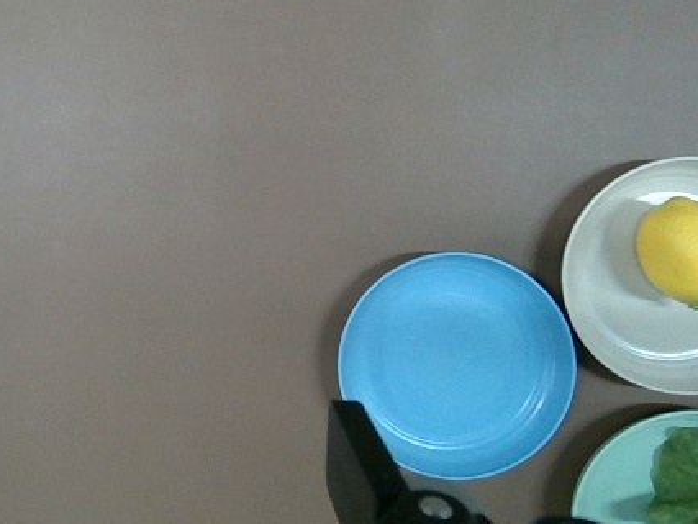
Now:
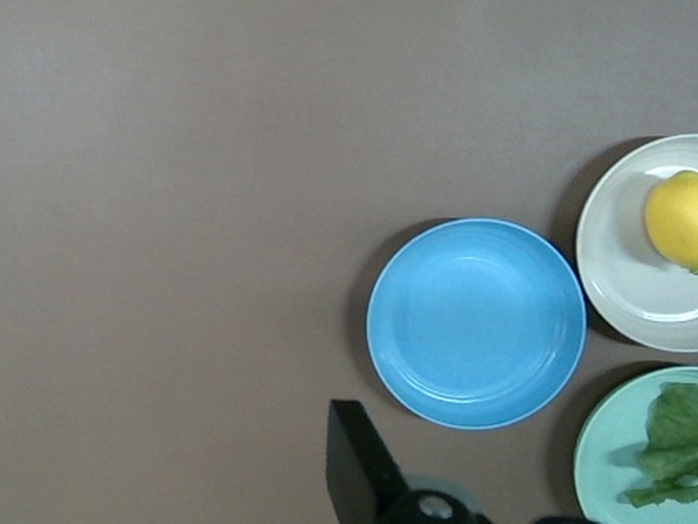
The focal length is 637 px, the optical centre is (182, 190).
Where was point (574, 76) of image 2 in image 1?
[553, 98]
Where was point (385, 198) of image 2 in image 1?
[356, 232]
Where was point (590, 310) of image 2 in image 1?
[581, 349]
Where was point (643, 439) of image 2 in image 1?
[648, 490]
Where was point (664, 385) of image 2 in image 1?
[669, 430]
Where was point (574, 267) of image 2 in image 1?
[560, 303]
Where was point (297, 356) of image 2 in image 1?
[268, 399]
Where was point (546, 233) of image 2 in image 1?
[531, 266]
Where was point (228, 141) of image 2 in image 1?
[189, 176]
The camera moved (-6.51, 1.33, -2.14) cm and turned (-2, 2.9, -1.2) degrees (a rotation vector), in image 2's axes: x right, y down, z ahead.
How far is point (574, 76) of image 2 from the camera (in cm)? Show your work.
Match in image 1: (553, 98)
Lens distortion: small
With the camera's turn undone = (553, 98) rotated by (2, -2.9, 1.2) degrees = (515, 85)
Shift in x = 515 - 574 = -59 px
Pixels from centre = 515 - 182 = 333 px
Depth = (focal length * move right - pixels from centre * move ahead) / shift = (637 * (-6.51) - 333 * (-2.14)) / (-59) = (-4146.87 - (-712.62)) / (-59) = -3434.25 / (-59) = 58.2 cm
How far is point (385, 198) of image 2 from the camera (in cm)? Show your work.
Match in image 1: (356, 232)
Lens distortion: small
With the camera's turn undone = (356, 232) rotated by (2, -2.9, 1.2) degrees = (321, 213)
Shift in x = 321 - 385 = -64 px
Pixels from centre = 321 - 182 = 139 px
Depth = (focal length * move right - pixels from centre * move ahead) / shift = (637 * (-6.51) - 139 * (-2.14)) / (-64) = (-4146.87 - (-297.46)) / (-64) = -3849.41 / (-64) = 60.1 cm
